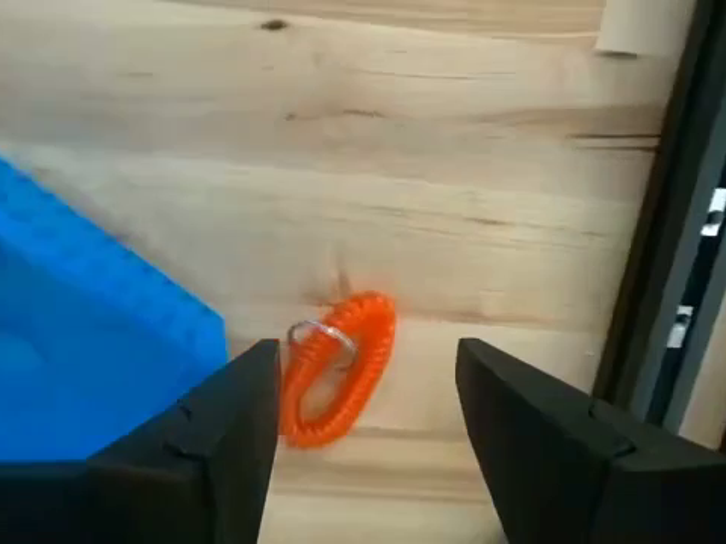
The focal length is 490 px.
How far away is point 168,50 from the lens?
0.444 ft

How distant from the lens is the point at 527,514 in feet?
0.258

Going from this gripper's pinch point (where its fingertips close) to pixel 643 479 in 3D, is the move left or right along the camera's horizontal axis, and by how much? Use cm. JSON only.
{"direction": "right", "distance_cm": 2.7}

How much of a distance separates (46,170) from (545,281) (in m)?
0.163

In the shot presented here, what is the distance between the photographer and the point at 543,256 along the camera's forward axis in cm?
16.7

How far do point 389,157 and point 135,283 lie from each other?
0.083 m

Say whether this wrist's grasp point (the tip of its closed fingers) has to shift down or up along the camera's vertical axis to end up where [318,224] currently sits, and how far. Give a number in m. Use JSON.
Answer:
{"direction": "up", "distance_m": 0.033}

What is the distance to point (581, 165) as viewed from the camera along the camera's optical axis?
0.159 m

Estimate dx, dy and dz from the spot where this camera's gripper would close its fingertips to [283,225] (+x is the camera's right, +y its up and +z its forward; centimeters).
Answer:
(-2.9, 3.3, 4.4)

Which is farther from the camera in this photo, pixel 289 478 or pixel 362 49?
pixel 289 478

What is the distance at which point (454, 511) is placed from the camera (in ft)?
0.646

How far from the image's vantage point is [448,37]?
0.144 meters

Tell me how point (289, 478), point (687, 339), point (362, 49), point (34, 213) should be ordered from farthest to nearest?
point (289, 478), point (687, 339), point (362, 49), point (34, 213)

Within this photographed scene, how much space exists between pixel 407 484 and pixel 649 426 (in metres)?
0.138

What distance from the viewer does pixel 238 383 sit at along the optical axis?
7.9cm

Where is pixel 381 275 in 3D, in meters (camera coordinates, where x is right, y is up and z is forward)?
(0.006, -0.001, 0.162)

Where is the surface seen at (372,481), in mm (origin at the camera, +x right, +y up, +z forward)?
(4, -81, 189)

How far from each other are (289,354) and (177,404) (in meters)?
0.094

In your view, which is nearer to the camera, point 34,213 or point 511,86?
point 34,213

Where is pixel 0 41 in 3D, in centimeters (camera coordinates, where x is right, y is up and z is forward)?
(-10.2, 6.5, 13.0)

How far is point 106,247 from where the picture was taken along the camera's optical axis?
13.5 centimetres

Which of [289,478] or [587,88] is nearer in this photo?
[587,88]

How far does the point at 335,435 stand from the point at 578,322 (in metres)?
0.094

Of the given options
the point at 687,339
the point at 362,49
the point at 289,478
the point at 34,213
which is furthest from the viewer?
the point at 289,478

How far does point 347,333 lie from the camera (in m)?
0.162

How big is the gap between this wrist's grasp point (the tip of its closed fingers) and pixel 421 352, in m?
0.066
